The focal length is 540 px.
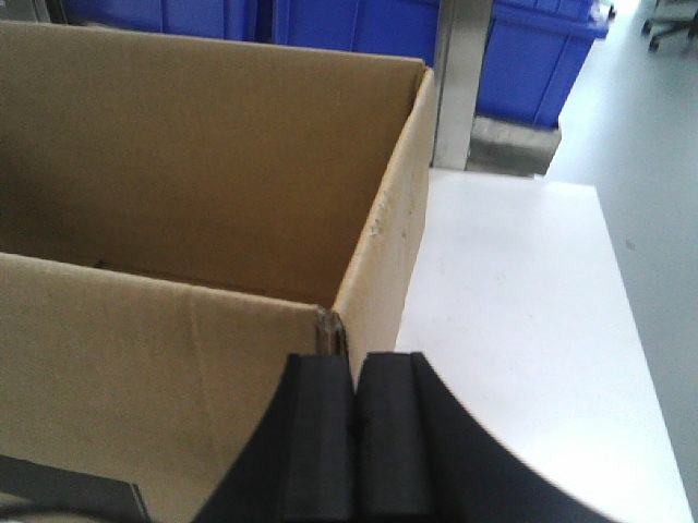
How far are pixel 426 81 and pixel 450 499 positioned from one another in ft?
1.06

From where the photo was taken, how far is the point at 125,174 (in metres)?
0.46

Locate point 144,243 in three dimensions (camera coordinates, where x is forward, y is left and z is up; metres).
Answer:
(0.516, 0.194, 0.000)

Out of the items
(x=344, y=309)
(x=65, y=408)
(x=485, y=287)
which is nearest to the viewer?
(x=344, y=309)

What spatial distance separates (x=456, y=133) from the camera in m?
0.74

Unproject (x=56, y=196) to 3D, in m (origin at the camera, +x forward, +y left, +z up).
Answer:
(0.499, 0.267, 0.042)

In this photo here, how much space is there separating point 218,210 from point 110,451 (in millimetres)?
254

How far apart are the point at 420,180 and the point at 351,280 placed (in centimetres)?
22.4

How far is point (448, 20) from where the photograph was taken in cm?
64.1

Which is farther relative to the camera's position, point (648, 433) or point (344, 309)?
point (648, 433)

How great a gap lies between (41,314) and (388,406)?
0.16 metres

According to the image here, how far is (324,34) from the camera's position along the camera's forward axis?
2.577 feet

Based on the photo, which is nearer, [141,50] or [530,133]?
[141,50]

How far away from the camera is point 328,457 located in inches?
3.08

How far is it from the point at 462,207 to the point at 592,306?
21.6cm

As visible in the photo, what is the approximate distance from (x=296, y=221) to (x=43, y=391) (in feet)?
0.85

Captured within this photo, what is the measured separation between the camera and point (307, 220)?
457mm

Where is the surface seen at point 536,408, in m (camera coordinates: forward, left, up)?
(0.465, -0.157, -0.140)

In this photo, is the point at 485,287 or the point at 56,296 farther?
the point at 485,287

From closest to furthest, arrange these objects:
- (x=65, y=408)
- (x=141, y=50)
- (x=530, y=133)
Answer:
(x=65, y=408) → (x=141, y=50) → (x=530, y=133)

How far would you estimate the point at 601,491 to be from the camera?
40.3 centimetres

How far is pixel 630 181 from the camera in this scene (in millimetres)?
2181

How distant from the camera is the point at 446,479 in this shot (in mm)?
71
